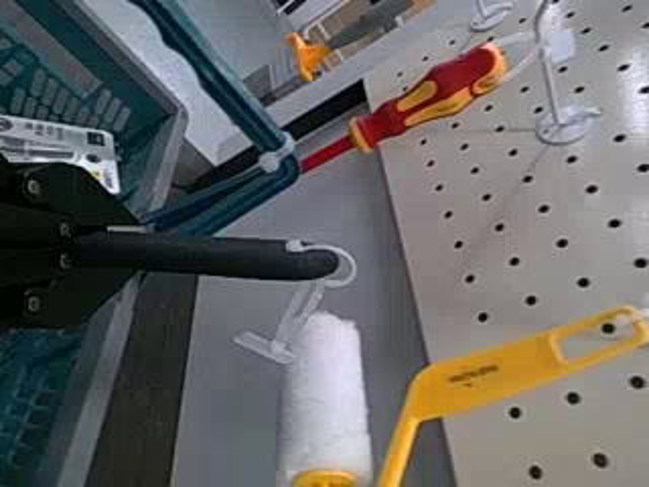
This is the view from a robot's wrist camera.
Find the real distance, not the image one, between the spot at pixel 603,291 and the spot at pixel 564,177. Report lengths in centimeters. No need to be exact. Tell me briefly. 8 cm
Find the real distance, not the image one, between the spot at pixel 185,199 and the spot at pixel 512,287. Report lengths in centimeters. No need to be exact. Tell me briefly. 20 cm
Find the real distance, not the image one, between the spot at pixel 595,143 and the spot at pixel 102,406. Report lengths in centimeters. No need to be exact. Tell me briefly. 32 cm
